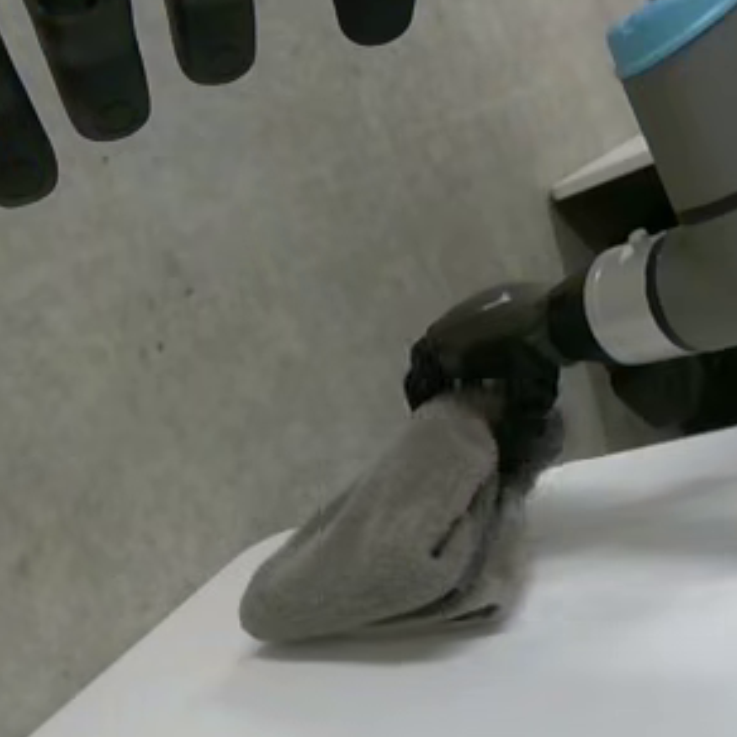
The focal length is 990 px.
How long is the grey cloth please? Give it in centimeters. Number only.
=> 19.1
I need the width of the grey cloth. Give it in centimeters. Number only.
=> 11.5
